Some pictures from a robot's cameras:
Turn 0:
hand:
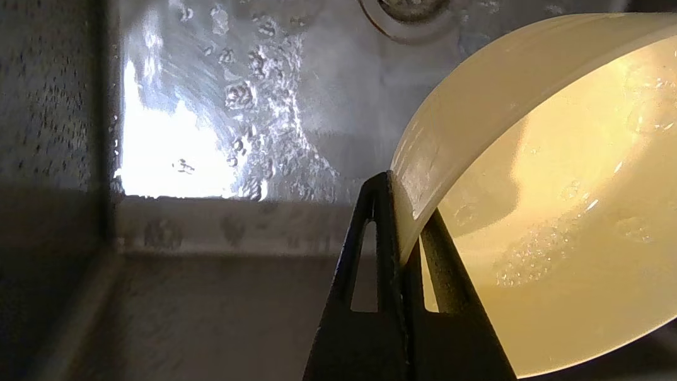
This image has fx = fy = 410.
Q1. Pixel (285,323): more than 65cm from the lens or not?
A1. nope

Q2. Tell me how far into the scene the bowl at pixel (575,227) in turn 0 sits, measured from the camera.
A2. Depth: 16.6cm.

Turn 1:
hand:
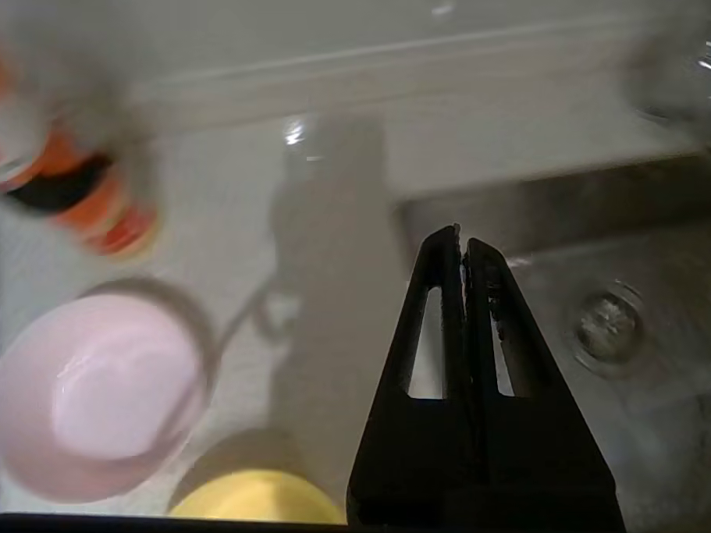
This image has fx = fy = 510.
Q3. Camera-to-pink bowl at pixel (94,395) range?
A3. About 34.4cm from the camera.

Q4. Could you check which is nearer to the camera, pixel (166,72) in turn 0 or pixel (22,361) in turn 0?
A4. pixel (22,361) in turn 0

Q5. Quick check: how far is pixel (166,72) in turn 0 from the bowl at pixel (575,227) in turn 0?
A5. Looks like 30.2cm.

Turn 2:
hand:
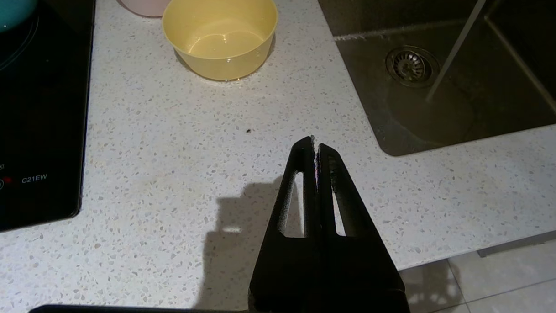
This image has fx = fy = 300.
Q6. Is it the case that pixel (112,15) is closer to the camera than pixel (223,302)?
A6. nope

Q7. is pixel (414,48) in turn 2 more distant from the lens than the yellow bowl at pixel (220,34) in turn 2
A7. yep

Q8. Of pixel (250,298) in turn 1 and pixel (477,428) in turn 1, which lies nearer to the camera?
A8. The nearer one is pixel (477,428) in turn 1.

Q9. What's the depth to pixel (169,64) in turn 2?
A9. 33.4cm, roughly.

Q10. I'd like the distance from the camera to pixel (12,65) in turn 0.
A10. It's about 18.2cm away.

